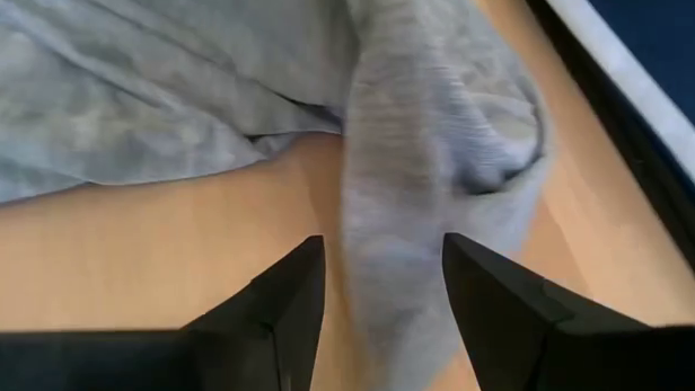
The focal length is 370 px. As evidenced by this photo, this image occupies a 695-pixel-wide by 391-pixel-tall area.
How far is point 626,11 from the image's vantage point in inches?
9.07

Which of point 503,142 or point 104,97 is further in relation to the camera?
point 503,142

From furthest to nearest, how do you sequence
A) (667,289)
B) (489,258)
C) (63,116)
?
1. (667,289)
2. (63,116)
3. (489,258)

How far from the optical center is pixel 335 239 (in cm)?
15.7

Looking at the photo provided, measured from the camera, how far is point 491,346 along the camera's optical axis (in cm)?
7.7

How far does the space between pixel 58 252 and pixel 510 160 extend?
0.189m

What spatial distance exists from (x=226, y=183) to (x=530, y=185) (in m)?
0.146

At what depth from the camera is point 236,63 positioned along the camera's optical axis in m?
0.171

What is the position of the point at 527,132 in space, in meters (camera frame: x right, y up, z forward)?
(0.097, 0.034, 0.196)

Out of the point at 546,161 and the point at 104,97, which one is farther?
the point at 546,161

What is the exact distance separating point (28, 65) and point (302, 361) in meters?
0.141

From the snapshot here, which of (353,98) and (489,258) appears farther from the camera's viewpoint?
(353,98)

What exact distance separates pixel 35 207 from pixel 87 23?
0.076 m

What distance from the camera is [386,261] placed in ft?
0.496

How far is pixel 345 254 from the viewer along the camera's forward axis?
150mm

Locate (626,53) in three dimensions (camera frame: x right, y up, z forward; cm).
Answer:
(18.3, 9.3, 23.8)

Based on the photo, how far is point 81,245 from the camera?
122 millimetres

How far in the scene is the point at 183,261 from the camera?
0.432 ft

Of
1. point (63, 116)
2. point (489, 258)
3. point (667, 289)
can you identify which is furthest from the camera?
point (667, 289)

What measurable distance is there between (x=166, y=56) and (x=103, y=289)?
98 millimetres

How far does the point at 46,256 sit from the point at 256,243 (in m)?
0.067

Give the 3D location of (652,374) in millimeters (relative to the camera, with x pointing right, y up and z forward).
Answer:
(35, -20, 41)

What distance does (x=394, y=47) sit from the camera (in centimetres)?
15.8
